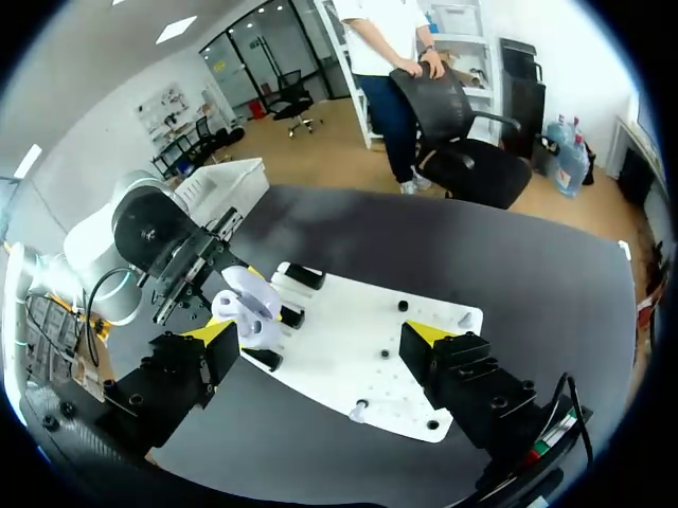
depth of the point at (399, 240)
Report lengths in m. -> 0.316 m
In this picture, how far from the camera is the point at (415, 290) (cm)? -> 26.3 cm
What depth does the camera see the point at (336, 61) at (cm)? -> 271.2 cm
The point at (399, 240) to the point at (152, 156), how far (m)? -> 4.390 m
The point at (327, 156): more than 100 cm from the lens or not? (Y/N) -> Y
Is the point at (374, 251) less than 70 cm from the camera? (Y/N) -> Y
